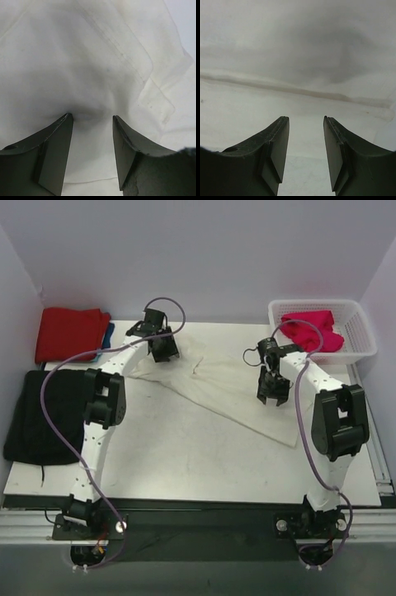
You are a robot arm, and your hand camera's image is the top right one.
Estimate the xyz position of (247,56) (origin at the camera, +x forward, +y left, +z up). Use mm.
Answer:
(159, 50, 41)

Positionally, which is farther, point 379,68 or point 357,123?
point 357,123

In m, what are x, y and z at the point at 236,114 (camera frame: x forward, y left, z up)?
(0.196, 0.074, -0.019)

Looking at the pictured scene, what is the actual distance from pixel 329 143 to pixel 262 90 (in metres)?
0.10

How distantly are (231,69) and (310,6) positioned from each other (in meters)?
0.10

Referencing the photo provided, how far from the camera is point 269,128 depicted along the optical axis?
10.7 centimetres

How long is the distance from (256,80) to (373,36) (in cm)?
12.9

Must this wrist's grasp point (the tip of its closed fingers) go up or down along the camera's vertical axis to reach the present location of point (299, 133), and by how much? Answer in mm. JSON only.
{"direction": "down", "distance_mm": 29}

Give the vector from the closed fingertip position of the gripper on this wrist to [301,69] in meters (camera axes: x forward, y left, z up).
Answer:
(0.021, 0.002, 0.048)

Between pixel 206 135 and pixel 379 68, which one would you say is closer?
pixel 379 68

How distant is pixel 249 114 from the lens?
19.8 cm

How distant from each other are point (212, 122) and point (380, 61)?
0.21 meters

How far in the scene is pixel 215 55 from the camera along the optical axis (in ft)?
0.52

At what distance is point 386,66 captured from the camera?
17.5 centimetres

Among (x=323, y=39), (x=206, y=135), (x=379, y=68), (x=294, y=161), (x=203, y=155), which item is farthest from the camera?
(x=294, y=161)

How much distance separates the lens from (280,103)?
0.630ft

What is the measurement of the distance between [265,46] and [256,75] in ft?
0.11

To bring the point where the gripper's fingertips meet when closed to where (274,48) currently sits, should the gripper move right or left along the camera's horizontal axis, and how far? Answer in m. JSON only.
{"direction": "left", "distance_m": 0.028}

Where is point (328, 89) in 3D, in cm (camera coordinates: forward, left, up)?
(18.6, -3.6, 1.0)

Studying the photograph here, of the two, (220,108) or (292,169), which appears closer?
(220,108)

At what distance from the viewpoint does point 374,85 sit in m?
0.19

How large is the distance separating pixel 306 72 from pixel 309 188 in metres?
0.23

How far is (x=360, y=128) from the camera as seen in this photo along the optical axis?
0.22 m

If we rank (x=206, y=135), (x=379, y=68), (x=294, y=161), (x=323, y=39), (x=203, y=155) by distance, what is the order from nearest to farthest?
(x=203, y=155)
(x=323, y=39)
(x=379, y=68)
(x=206, y=135)
(x=294, y=161)

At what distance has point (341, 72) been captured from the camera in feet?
0.57

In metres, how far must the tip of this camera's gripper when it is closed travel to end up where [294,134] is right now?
0.08

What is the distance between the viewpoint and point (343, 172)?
7.3 cm
